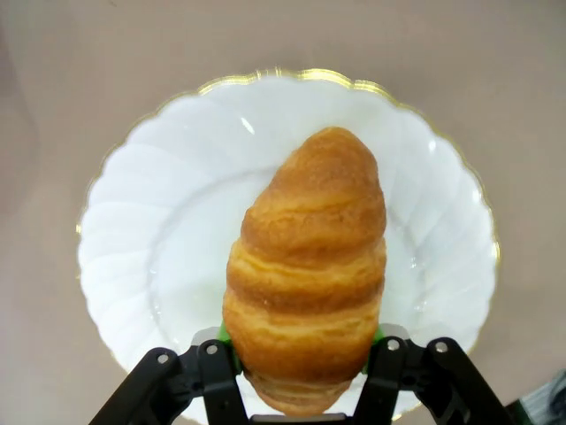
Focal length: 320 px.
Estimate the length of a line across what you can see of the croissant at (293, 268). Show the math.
Actual size ≈ 5.4 cm
Endpoints: (227, 262), (383, 278)
Apparent size = √((383 - 227)² + (278 - 262)²) = 157 px
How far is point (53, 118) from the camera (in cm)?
13.3
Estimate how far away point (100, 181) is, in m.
0.129
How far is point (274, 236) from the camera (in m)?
0.099
